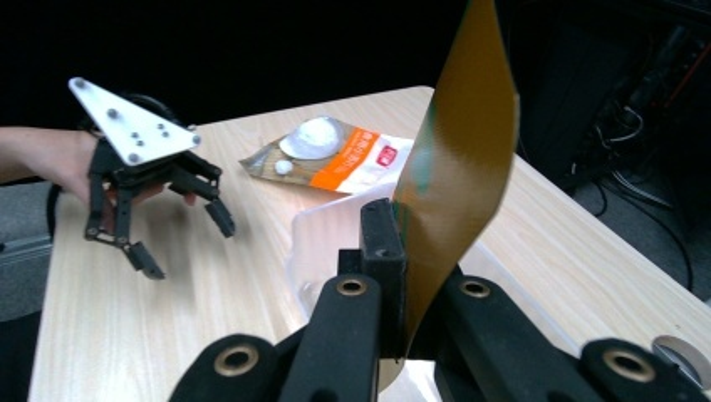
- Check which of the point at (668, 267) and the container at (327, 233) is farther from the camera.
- The point at (668, 267).
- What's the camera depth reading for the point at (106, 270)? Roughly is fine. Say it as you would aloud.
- Three hundred sixty-nine millimetres.
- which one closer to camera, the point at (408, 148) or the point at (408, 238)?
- The point at (408, 238).
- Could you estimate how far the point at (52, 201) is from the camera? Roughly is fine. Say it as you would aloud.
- Four hundred forty-five millimetres.
